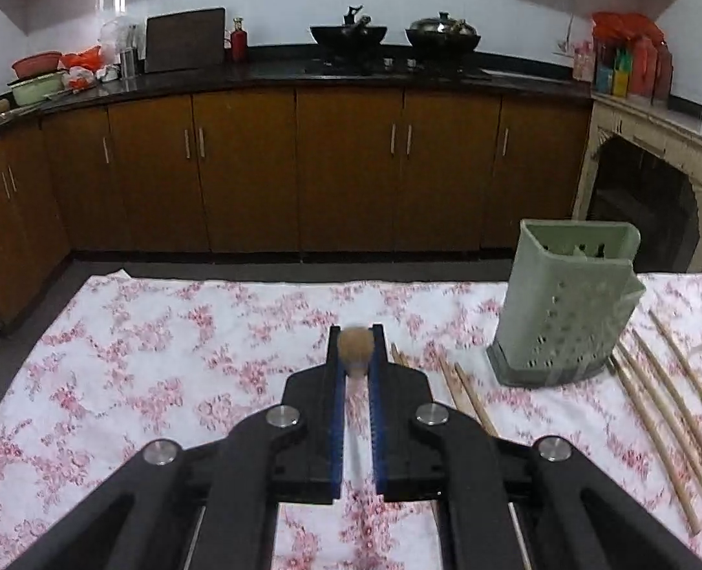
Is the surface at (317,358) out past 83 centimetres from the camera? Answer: nope
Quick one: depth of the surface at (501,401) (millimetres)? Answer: Looks like 337 millimetres.
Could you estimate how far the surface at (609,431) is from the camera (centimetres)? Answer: 29.4 centimetres from the camera.
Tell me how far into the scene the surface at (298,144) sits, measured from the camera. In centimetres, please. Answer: I'd say 137.6 centimetres.
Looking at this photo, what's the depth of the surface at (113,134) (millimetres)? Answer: That's 1289 millimetres.
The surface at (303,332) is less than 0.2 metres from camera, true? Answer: nope
